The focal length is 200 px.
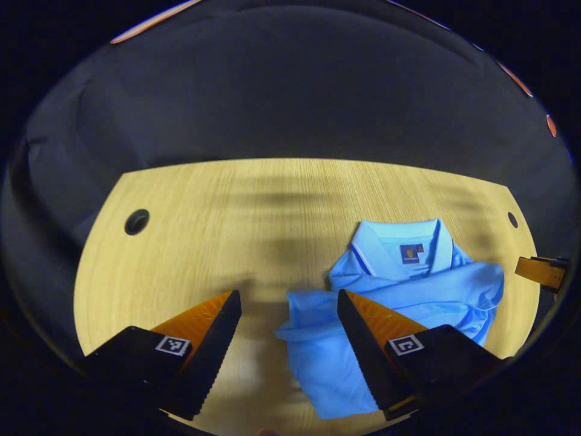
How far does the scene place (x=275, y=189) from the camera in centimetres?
32.5

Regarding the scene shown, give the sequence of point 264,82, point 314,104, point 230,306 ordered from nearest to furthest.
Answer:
point 230,306 → point 264,82 → point 314,104

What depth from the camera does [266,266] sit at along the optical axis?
0.244 metres

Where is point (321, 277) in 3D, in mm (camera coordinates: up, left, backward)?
(-85, -39, -234)

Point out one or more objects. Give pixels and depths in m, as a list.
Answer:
- table (193,200): 0.317 m
- folded blue shirt (416,290): 0.199 m

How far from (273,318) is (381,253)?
0.560 ft

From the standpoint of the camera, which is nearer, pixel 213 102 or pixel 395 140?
pixel 213 102

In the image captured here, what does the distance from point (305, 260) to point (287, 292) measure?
55 mm

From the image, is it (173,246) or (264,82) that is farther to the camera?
(173,246)

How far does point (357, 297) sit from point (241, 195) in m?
0.261

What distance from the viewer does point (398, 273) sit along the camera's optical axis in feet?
0.733

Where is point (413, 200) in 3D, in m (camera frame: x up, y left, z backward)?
(0.039, -0.226, -0.306)

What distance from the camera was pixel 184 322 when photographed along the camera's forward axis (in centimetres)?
8.5

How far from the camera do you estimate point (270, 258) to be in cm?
25.1

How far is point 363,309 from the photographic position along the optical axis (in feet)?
0.344

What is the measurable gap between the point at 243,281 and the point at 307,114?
0.294 metres

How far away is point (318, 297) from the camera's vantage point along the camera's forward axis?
0.212 m

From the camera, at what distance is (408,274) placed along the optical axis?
226 mm
